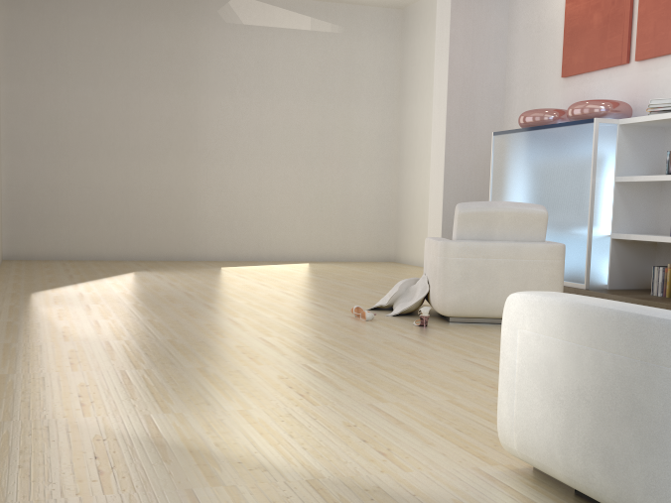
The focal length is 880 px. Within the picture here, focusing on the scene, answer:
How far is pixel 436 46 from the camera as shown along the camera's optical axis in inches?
393

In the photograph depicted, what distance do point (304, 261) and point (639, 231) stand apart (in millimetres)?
5813

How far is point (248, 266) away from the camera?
1116 centimetres

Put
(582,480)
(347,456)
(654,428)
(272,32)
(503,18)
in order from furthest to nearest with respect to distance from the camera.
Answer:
1. (272,32)
2. (503,18)
3. (347,456)
4. (582,480)
5. (654,428)

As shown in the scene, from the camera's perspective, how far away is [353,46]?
12.5 meters

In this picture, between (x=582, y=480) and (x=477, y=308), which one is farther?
(x=477, y=308)

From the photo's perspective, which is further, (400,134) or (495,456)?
(400,134)

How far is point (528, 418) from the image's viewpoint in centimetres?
253

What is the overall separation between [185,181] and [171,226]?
0.64 meters

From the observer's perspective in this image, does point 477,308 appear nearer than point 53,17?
Yes

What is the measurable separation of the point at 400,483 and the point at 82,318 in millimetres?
3815

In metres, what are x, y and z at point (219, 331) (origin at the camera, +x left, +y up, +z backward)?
(0.72, -0.50, -5.45)

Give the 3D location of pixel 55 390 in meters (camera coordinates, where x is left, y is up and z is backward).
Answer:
(1.18, -0.58, -3.65)

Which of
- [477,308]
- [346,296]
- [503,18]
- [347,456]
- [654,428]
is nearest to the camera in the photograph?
[654,428]

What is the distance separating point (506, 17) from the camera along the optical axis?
9.88 metres

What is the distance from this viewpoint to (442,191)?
32.0 ft

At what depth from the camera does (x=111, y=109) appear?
451 inches

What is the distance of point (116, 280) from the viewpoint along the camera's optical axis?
28.7 ft

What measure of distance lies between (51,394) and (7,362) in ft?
2.59

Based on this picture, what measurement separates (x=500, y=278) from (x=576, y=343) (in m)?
3.80

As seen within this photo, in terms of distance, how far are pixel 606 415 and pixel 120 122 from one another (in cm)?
1014

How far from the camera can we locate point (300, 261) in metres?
12.4

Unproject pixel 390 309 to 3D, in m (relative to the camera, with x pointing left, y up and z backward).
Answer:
(-0.43, -0.45, -6.87)
